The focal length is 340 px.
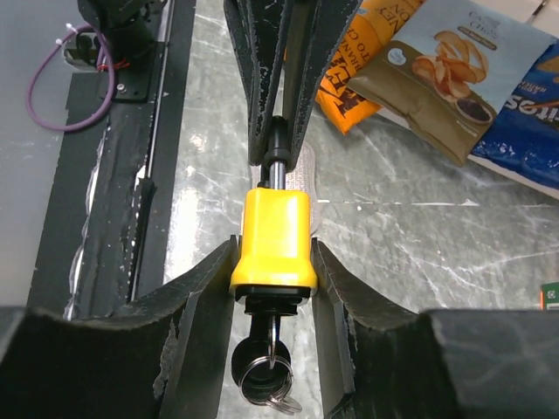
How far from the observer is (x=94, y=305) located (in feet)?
1.34

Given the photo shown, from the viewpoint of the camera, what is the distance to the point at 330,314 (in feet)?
0.28

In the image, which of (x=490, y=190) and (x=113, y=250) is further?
(x=490, y=190)

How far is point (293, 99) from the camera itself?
0.13 meters

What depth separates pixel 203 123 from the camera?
1.655 feet

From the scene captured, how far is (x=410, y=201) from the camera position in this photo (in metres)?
0.48

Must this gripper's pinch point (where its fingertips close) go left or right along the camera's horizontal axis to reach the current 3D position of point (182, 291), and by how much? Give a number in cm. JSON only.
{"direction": "left", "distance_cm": 2.2}

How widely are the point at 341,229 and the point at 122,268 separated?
0.933ft

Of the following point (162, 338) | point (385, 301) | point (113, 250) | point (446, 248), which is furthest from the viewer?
point (446, 248)

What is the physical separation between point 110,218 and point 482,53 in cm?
56.4

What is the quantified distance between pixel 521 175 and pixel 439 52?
20.4 cm

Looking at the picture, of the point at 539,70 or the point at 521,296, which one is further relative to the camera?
the point at 539,70

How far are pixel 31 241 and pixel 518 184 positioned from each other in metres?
0.67

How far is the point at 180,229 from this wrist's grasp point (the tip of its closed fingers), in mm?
329

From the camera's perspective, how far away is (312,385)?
15.68 inches

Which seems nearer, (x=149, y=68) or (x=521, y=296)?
(x=521, y=296)

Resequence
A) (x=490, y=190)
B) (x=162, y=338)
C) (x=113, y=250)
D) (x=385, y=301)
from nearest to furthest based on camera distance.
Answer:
(x=162, y=338) → (x=385, y=301) → (x=113, y=250) → (x=490, y=190)

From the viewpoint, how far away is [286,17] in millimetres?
111

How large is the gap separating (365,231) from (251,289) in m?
0.37

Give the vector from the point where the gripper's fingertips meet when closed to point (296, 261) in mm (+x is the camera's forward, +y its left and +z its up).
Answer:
(-31, -9, 0)

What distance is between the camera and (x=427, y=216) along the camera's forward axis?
478 mm

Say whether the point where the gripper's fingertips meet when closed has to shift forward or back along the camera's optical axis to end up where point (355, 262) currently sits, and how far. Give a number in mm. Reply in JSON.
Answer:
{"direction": "forward", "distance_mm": 301}

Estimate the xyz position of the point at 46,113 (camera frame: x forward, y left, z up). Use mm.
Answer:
(488, 344, 136)

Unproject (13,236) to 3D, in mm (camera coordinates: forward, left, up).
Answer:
(429, 343, -36)

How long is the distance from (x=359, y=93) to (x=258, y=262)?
0.42 m

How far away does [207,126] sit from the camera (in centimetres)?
50.3

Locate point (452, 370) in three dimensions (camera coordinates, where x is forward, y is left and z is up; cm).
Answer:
(3.0, -1.5, -1.5)
